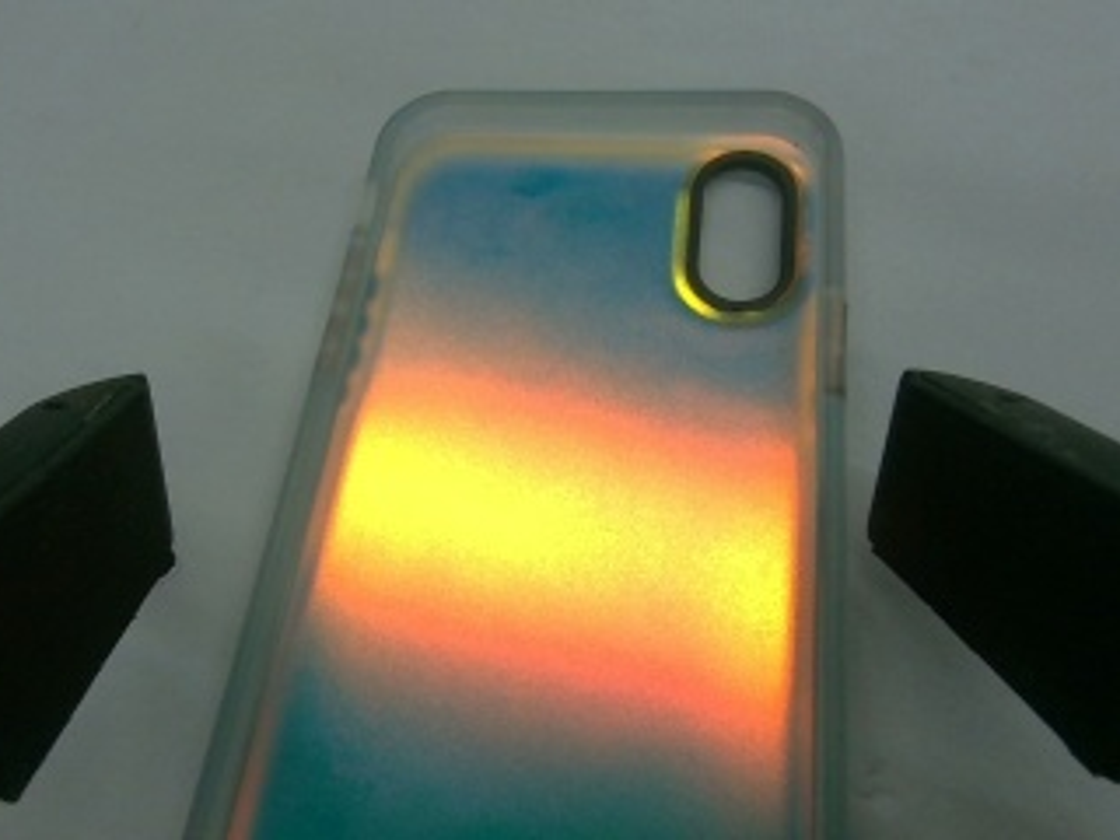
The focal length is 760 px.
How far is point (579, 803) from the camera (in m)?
0.093
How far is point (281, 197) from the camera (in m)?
0.140
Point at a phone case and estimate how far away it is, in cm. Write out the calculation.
Position in the image: (533, 666)
Opposite edges: (292, 467), (838, 467)
Apparent size = 838 - 292 = 546 px
True size ~ 7.9 cm
Distance = focal length * true size / apparent size = 760 * 7.9 / 546 = 11.0 cm
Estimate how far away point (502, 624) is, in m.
0.103
